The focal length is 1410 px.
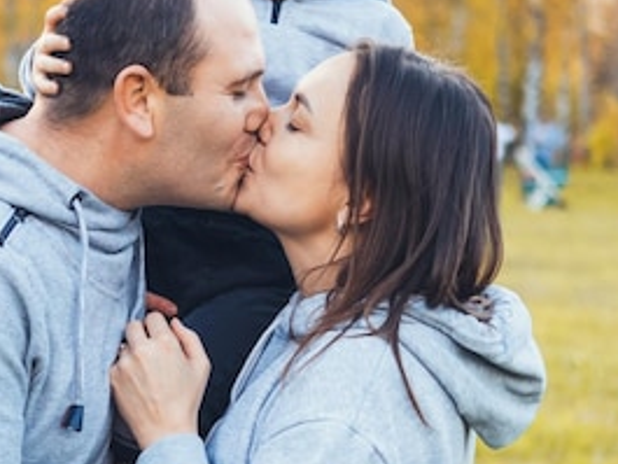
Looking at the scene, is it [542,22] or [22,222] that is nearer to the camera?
[22,222]

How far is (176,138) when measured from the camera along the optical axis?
2.19m

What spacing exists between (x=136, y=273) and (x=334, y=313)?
1.29 ft

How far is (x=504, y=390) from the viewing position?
2.19m

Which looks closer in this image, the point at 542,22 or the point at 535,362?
the point at 535,362

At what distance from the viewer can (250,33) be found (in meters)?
2.21

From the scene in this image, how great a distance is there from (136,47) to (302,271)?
1.54 feet

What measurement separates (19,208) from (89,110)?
199 millimetres

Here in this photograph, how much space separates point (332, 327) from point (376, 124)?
0.31 metres

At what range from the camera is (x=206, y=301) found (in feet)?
8.15

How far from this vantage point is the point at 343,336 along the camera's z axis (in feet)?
6.75

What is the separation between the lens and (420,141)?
212 cm

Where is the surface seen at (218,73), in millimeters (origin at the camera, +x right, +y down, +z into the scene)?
(-140, -243, 2171)

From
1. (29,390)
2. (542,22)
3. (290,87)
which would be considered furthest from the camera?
(542,22)

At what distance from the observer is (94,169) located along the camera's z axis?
218cm

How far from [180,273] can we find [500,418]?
664 mm

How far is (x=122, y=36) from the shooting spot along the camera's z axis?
208 centimetres

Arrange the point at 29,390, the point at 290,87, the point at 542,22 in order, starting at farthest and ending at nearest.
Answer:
1. the point at 542,22
2. the point at 290,87
3. the point at 29,390

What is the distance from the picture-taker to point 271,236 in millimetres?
2549

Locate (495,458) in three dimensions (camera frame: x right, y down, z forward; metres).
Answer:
(1.01, 1.23, 7.78)

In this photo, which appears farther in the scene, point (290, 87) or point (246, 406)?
point (290, 87)

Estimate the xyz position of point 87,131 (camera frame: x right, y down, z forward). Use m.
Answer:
(-0.34, -0.16, 2.18)

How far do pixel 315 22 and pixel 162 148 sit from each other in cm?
96
